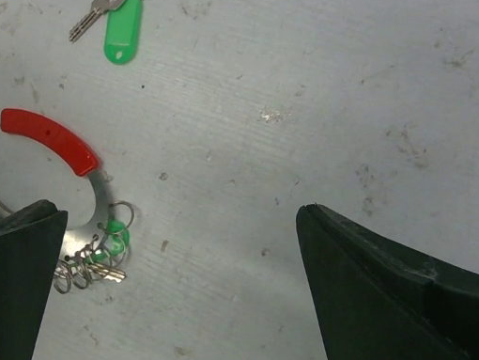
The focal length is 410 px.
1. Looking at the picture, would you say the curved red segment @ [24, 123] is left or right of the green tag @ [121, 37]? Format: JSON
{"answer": "left"}
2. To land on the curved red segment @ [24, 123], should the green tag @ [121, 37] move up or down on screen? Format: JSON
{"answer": "down"}
